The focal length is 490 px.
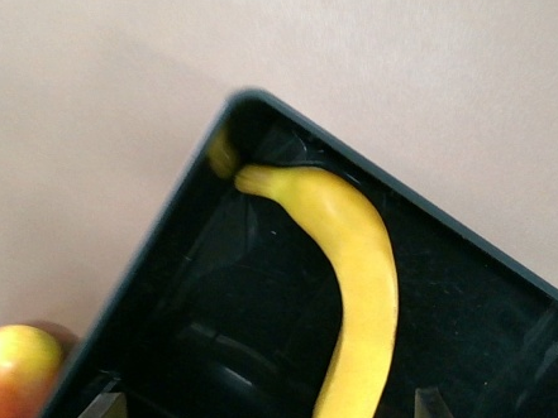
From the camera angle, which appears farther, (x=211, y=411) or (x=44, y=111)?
(x=211, y=411)

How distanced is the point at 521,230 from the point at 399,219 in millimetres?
75

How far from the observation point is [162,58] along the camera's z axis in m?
0.295

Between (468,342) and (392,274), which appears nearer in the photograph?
(392,274)

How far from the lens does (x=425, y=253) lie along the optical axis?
0.297m

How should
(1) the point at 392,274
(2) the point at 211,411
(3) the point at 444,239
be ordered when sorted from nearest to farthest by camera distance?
(1) the point at 392,274, (3) the point at 444,239, (2) the point at 211,411

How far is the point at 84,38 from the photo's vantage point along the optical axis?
0.980 ft

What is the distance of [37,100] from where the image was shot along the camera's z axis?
310mm

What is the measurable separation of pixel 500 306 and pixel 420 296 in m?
0.050

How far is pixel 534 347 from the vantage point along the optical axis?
0.300 meters

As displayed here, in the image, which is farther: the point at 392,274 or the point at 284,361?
the point at 284,361

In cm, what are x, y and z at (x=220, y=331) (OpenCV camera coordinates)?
(-3.8, 8.1, 32.6)

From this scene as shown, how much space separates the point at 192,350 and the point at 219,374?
0.025 m

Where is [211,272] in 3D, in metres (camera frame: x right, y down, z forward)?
(-0.043, 0.041, 0.318)

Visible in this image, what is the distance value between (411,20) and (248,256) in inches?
6.71

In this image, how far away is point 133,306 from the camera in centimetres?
26.4

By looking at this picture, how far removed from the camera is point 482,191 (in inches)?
11.30

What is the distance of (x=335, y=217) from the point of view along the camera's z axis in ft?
0.852

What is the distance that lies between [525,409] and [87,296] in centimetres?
30.0

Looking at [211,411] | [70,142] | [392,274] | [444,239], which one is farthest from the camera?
[211,411]

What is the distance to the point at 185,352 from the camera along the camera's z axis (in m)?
0.333

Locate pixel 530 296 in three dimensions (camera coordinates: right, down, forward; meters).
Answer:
(0.156, 0.054, 0.293)

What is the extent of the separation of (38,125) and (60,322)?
0.133m
